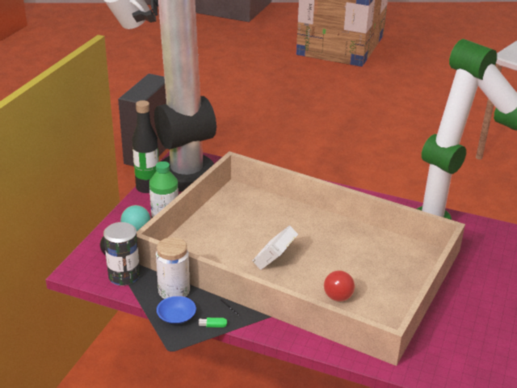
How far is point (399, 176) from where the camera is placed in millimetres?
3170

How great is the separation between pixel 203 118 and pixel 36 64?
2.365 m

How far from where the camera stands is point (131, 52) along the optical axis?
4102 millimetres

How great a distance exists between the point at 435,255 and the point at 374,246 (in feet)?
0.441

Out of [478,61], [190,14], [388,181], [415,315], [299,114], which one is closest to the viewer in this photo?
[415,315]

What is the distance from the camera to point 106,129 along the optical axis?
2.149 metres

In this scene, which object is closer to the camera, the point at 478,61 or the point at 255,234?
the point at 478,61

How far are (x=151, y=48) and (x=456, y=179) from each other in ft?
6.015

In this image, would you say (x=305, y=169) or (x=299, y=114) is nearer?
(x=305, y=169)

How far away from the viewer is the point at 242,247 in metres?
1.750

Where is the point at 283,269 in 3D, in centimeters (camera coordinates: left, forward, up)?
(-5.3, 169.1, -16.3)

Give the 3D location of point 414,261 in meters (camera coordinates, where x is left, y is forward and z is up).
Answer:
(-0.341, 1.724, -0.148)

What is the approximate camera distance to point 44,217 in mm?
1954

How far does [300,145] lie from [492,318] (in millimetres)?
1857

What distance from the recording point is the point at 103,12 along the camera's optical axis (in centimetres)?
455.9

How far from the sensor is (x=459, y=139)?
66.60 inches

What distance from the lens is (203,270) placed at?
5.264 feet
